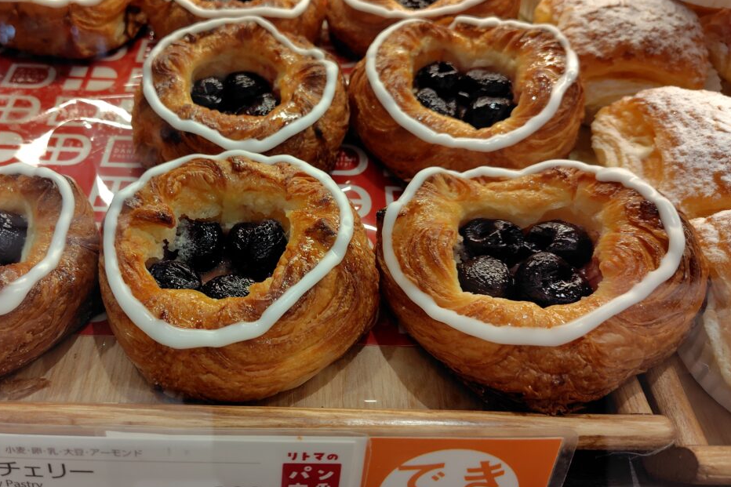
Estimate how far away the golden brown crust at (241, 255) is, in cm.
23.4
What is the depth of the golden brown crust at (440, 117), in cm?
29.6
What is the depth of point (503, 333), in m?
0.215
